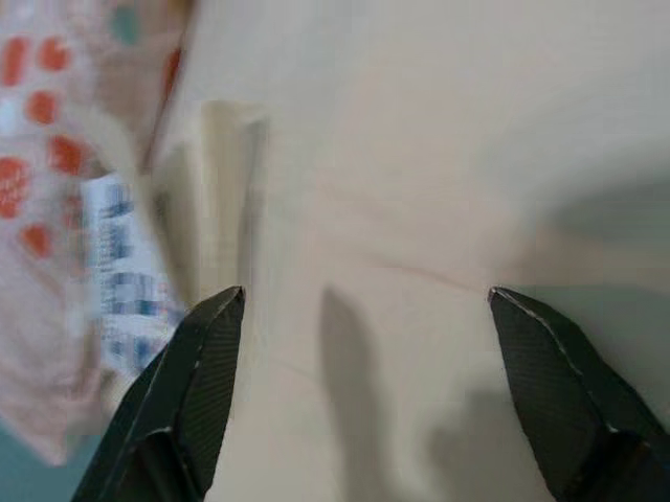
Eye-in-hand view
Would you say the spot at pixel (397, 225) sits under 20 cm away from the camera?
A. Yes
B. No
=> A
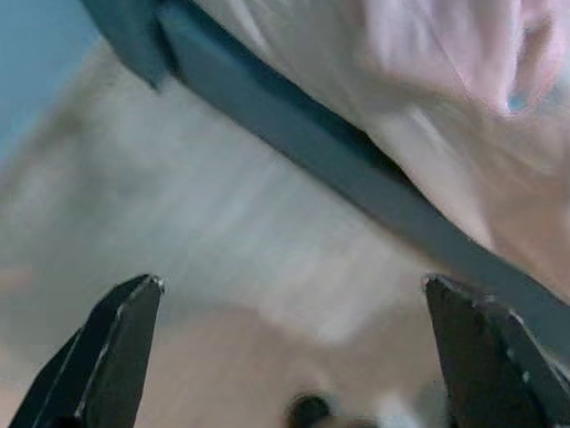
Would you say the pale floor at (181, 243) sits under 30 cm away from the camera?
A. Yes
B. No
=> B
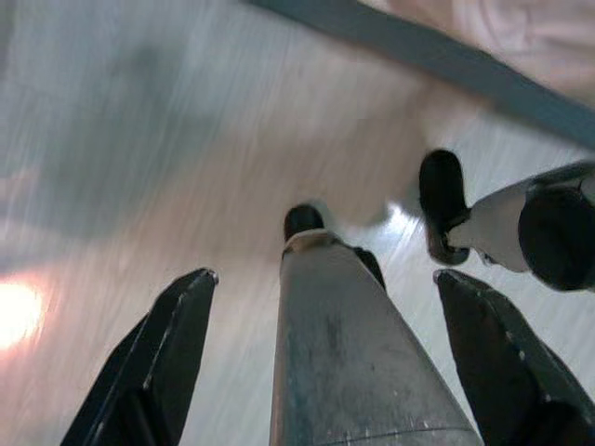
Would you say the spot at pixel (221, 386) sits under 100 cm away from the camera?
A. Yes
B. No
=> A
